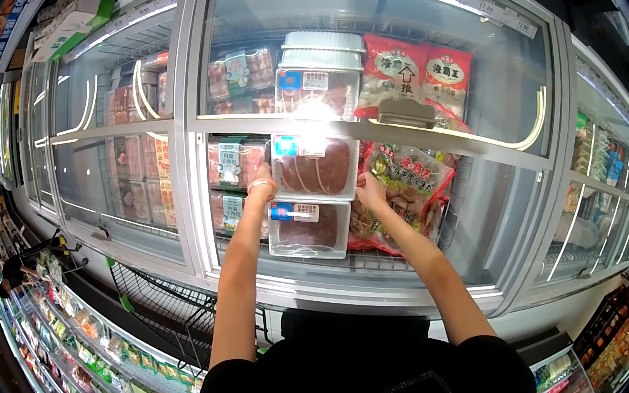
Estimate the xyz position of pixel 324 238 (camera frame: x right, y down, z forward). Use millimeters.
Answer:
(29, 120, 677)

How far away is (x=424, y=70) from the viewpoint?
519 mm

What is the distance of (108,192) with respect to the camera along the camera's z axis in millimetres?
723

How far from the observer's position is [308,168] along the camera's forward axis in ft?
2.011

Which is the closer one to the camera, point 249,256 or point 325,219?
point 249,256

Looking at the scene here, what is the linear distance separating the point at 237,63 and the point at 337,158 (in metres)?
0.411

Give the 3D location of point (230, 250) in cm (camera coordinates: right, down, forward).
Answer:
(-14.7, 9.5, 39.5)

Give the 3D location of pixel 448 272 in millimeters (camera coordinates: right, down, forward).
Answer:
(223, 128, 340)

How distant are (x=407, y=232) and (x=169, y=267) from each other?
52.9 centimetres

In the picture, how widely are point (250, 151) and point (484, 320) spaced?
2.108 ft

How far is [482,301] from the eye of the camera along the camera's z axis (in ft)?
1.428

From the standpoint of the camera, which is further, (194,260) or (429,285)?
(194,260)

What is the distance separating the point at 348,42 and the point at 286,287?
597mm

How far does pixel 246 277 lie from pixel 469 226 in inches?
23.20

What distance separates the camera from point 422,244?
15.80 inches

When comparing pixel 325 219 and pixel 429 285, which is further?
pixel 325 219

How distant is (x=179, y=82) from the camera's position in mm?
323

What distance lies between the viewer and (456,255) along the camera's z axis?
611mm

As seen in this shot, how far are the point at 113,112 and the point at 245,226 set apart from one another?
743mm

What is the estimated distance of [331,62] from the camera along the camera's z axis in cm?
53.9

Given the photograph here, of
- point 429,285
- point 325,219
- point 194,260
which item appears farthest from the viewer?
point 325,219

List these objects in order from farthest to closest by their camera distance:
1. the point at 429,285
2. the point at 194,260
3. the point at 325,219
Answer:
1. the point at 325,219
2. the point at 194,260
3. the point at 429,285

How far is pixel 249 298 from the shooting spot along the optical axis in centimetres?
34.2
